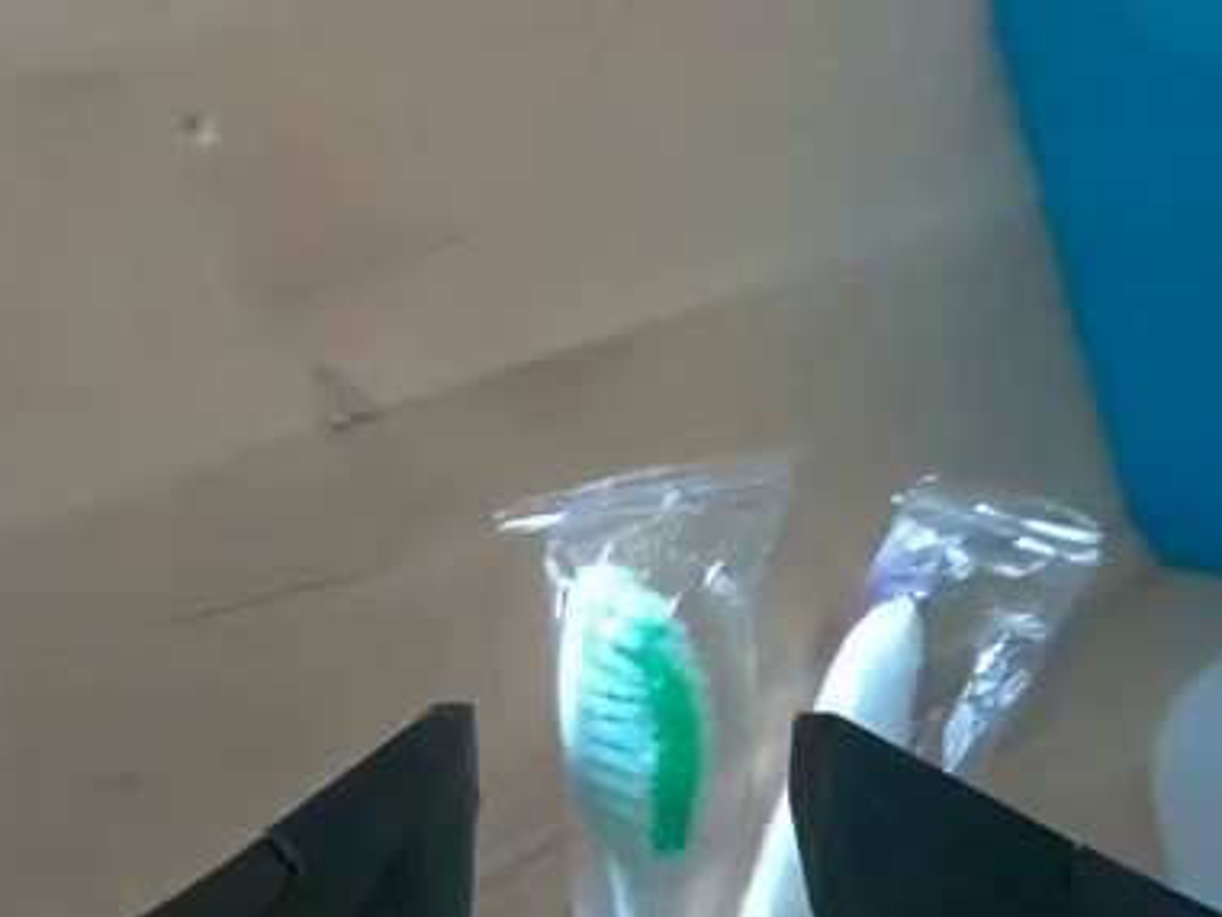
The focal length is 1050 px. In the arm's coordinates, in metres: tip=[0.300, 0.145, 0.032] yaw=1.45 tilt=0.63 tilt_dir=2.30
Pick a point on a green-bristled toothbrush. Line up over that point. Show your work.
Green-bristled toothbrush: pixel (625, 738)
Where the gripper would land: (563, 762)
Gap right in the image ~ 0.006 m
Gap up in the image ~ 0.004 m
Image right, in the arm's axes = (cos(yaw), sin(yaw)) = (cos(1.45), sin(1.45)) = (0.121, 0.993)
Image up, in the arm's axes = (-sin(yaw), cos(yaw)) = (-0.993, 0.121)
Move = gap right * image right + gap up * image up = 0.006 * (0.121, 0.993) + 0.004 * (-0.993, 0.121) = (-0.003, 0.006) m
New position = tip + move = (0.300, 0.145) + (-0.003, 0.006) = (0.297, 0.151) m
Length of the move = sqrt((-0.003)**2 + 0.006**2) = 0.007 m
Lined up already (within 0.02 m)? 0.007 < 0.02, so yes
